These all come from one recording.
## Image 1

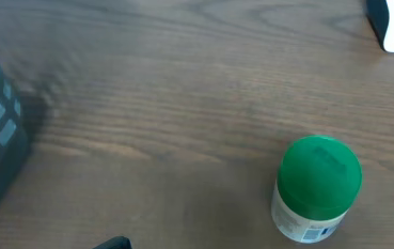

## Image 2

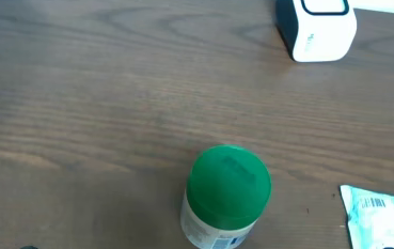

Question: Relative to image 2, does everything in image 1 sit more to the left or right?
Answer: right

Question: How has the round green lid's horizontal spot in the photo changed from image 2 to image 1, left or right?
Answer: right

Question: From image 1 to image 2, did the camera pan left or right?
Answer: right

